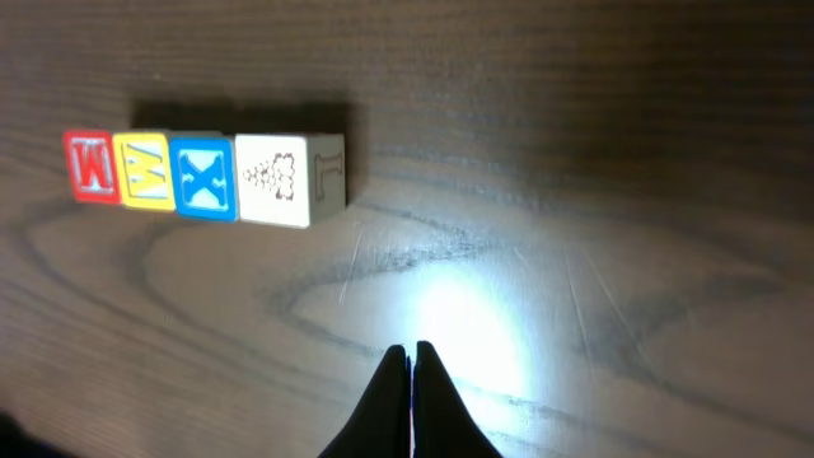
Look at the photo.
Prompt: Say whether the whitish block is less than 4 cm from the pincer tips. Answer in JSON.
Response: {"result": false}

